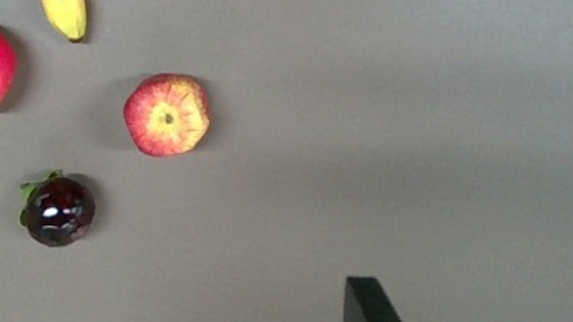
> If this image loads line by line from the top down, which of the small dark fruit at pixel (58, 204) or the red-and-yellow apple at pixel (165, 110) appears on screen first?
The red-and-yellow apple
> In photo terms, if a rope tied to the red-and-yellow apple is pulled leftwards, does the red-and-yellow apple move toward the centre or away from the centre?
Away from the centre
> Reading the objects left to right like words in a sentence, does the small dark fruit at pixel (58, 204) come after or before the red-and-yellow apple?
Before
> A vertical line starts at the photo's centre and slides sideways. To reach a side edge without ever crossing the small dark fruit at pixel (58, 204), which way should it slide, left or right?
Right
